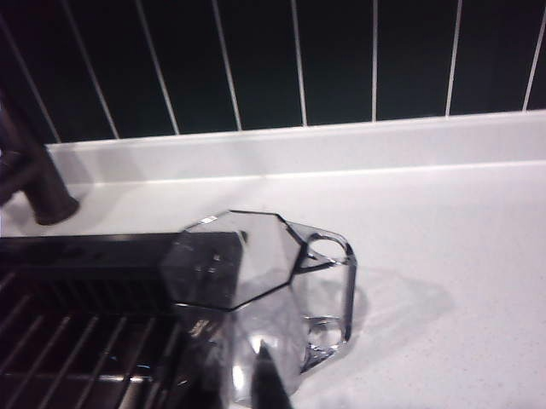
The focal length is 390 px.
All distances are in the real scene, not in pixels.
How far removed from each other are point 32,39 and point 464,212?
1.597ft

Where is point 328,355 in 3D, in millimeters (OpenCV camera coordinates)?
(35, 104, 265)

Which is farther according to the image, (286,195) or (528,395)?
(286,195)

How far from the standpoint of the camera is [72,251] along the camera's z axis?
38.8cm

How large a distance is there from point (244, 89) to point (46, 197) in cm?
24.9

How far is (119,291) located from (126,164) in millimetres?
174

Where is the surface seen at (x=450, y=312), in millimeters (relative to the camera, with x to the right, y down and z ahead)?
(126, 80, 284)

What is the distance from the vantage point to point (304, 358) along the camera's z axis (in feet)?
0.779

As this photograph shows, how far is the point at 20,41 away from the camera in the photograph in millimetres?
424

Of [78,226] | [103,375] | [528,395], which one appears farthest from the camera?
[78,226]

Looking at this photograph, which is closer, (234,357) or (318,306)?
(234,357)

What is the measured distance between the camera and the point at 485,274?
309mm

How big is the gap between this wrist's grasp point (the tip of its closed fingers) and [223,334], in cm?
10.1

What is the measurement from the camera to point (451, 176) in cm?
43.0

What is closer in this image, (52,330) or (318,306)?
(318,306)

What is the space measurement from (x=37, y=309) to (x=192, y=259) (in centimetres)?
28.7

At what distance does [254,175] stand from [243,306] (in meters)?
0.308

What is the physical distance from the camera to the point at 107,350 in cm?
37.2

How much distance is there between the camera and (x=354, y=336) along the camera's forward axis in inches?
10.89

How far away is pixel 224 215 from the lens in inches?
9.30

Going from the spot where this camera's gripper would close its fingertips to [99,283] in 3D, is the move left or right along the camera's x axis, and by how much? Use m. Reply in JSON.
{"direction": "left", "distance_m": 0.164}

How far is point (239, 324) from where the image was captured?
186 mm

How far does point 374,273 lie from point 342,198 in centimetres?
11.5

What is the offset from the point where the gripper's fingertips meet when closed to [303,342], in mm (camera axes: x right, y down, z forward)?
(24, 45, 133)

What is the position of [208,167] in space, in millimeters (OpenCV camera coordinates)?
(-85, -44, 476)

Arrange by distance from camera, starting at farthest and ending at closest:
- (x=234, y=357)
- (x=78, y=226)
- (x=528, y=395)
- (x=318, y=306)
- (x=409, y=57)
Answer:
1. (x=78, y=226)
2. (x=409, y=57)
3. (x=318, y=306)
4. (x=528, y=395)
5. (x=234, y=357)

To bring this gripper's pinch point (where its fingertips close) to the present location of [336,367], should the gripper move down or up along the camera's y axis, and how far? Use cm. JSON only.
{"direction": "down", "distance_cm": 7.2}
